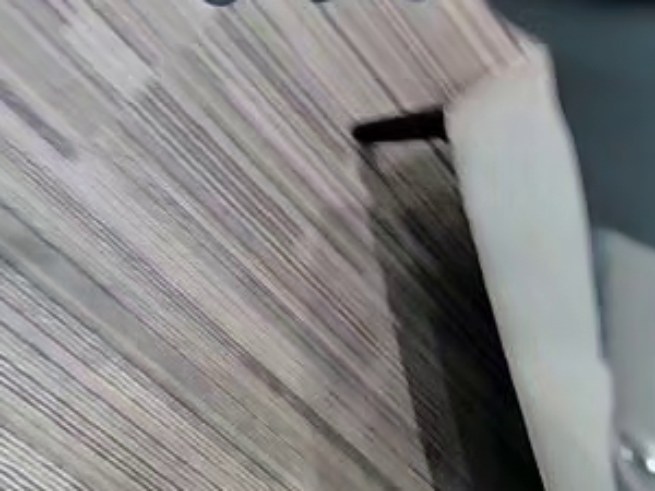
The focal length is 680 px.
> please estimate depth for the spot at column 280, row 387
Roughly 55.6 cm.
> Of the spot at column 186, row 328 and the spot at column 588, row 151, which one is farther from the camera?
The spot at column 186, row 328.
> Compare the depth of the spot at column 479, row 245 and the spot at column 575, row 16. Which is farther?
The spot at column 479, row 245.
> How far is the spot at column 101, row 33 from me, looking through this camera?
Roughly 50.4 cm.
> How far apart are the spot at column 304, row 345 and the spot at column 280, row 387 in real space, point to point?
Roughly 4.5 cm.
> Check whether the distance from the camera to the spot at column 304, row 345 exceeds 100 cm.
Nope.
